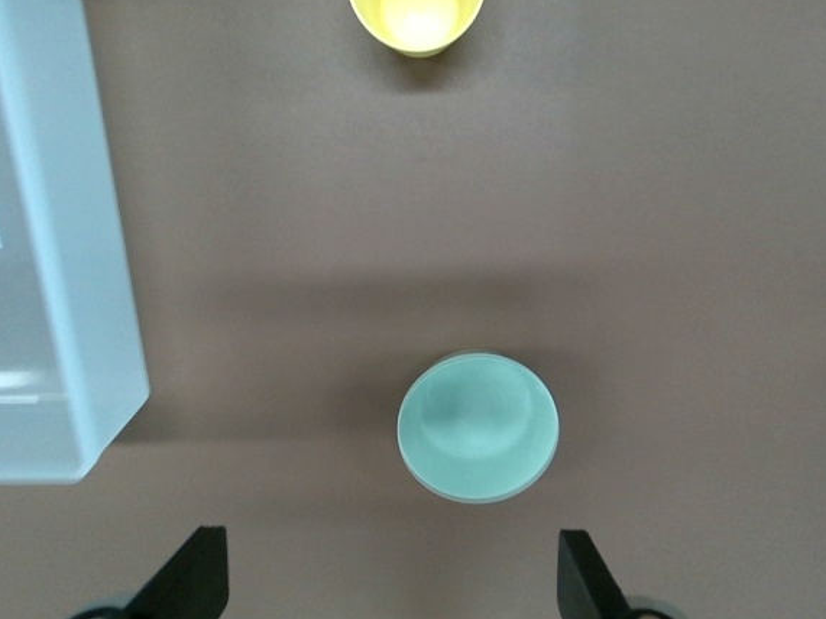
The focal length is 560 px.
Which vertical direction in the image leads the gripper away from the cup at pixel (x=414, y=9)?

down

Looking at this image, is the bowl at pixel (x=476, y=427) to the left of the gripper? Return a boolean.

false

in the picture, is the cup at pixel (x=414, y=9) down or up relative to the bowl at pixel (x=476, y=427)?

up

